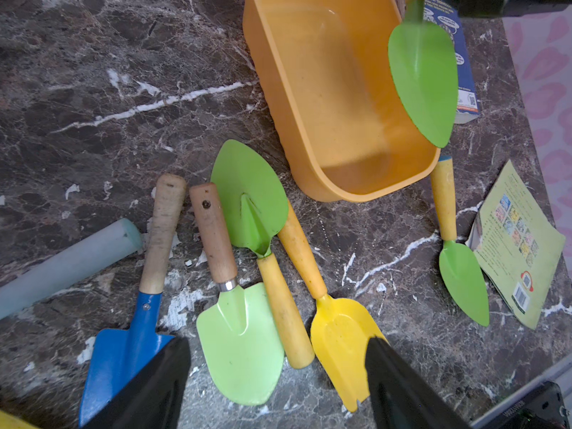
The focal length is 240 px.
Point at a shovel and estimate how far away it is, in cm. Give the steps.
Position in the image: (235, 326)
Opposite edges: (193, 186), (259, 404)
Apparent size = √((259 − 193)² + (404 − 186)²) = 228 px
Real size ≈ 19.1 cm
Distance = focal length × real size / apparent size = 240 × 19.1 / 228 = 20.1 cm
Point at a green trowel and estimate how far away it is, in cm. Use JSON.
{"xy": [460, 269], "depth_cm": 32.4}
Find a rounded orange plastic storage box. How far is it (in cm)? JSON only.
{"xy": [357, 149], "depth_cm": 29.2}
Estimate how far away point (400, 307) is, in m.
0.291
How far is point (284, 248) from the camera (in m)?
0.251
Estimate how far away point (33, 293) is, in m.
0.166
